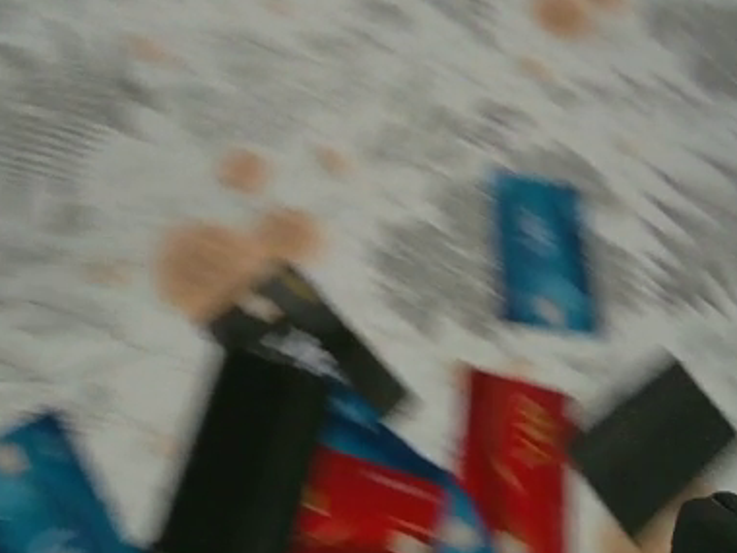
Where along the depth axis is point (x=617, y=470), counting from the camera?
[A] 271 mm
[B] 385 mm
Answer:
B
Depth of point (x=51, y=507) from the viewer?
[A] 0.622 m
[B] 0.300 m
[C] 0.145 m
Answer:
B
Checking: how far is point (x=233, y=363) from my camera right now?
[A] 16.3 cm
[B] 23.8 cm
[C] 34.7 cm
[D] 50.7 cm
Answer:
C
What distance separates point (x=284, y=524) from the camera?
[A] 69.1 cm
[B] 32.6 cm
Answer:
B
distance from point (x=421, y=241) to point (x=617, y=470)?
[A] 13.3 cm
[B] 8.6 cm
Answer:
A
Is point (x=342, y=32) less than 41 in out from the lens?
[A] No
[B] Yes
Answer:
B
